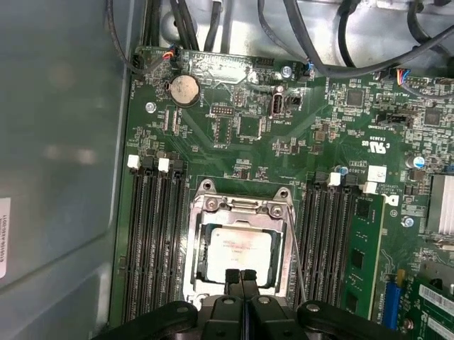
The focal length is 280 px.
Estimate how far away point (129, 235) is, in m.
0.203
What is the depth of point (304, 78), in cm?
19.9
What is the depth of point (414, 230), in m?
0.204
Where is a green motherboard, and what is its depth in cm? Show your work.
Pixel: (251, 127)
Opposite edges: (121, 188), (430, 188)
Span in the image = 430 - 121 = 309 px
True span: about 22.5 cm
Depth = focal length * true span / span in the image = 280 * 22.5 / 309 = 20.4 cm
